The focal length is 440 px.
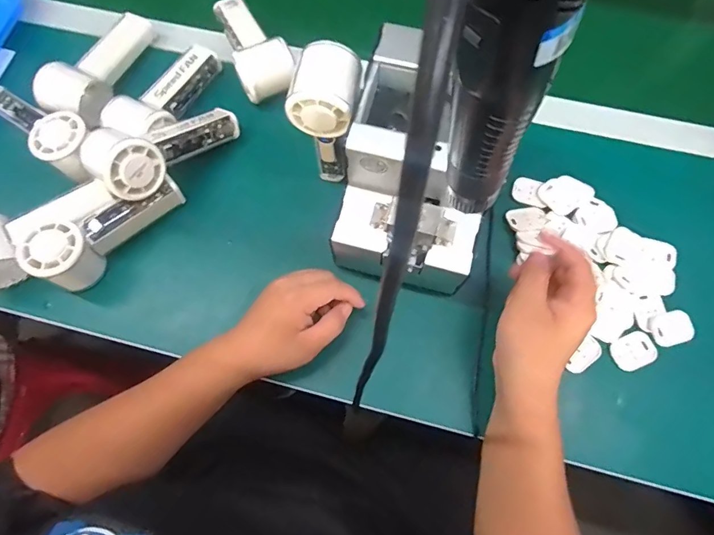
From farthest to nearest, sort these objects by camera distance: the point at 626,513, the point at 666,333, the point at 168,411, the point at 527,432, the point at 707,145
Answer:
1. the point at 626,513
2. the point at 707,145
3. the point at 666,333
4. the point at 168,411
5. the point at 527,432

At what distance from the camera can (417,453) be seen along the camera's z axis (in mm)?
556

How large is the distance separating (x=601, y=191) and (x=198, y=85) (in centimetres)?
52.7

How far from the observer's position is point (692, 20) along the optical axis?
2.658ft

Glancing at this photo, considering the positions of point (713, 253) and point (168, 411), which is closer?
point (168, 411)

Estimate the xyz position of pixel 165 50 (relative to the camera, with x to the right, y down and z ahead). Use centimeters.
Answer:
(-24.2, -27.3, 54.2)

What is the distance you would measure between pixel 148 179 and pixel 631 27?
94.9 cm

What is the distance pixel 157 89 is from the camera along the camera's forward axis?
0.481m

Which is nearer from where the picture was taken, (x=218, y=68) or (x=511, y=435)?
(x=511, y=435)

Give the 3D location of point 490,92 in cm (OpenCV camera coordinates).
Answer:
(5.1, -6.8, 16.9)

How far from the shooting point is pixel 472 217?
0.386 meters

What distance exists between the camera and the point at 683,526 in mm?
1056

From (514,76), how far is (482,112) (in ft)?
0.061

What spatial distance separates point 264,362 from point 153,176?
0.211 metres

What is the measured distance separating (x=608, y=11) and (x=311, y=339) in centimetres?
91.4

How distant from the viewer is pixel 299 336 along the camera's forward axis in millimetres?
379

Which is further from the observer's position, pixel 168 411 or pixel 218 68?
pixel 218 68

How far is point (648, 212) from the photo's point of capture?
55.2 cm

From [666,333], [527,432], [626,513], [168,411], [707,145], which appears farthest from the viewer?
[626,513]

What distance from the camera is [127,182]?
1.319ft

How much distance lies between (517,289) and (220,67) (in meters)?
0.411

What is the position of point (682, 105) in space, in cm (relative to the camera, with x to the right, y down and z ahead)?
(66.9, -33.5, 90.4)

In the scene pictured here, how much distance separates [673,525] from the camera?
1.071m
